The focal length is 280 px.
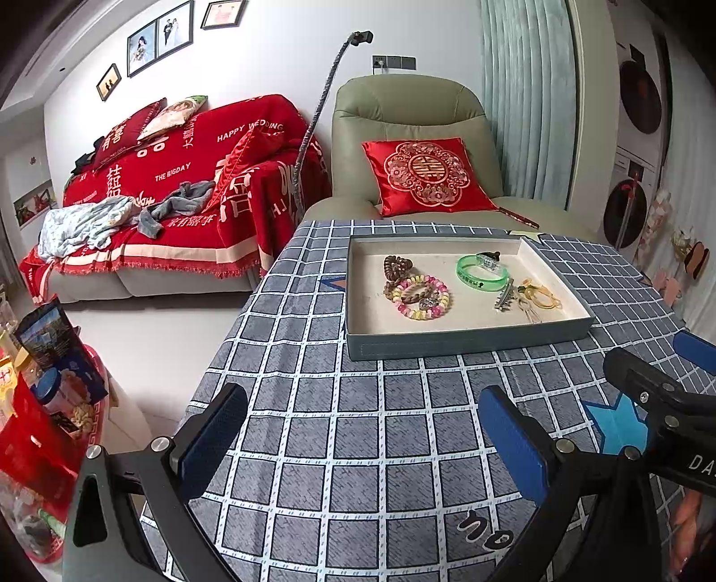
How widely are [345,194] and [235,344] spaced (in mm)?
949

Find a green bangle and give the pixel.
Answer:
(480, 272)

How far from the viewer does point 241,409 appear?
0.303 feet

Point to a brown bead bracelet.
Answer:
(397, 265)

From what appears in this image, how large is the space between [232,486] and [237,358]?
0.455ft

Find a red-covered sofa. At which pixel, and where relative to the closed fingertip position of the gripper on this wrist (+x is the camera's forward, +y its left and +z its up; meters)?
(168, 160), offset (1.088, 1.183, 0.928)

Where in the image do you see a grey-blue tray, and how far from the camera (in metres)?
[469,347], 0.253 metres

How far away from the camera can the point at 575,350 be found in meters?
0.247

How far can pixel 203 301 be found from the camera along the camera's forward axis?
127.8 centimetres

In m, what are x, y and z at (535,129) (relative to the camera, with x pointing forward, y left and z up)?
(0.826, -0.749, 0.759)

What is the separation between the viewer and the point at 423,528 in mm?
138

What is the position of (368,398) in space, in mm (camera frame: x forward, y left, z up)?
(228, -7, -79)

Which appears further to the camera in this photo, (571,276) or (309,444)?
(571,276)

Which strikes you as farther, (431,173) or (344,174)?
(344,174)

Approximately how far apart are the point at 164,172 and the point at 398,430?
6.142 ft

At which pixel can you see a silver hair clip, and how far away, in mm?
(505, 297), 311 mm

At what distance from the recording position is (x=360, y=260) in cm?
40.4

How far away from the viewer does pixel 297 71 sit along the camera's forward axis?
1.187 meters

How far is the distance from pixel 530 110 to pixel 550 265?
103.6 cm

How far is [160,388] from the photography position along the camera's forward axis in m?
0.871

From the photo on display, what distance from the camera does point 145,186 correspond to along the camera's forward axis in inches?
49.58
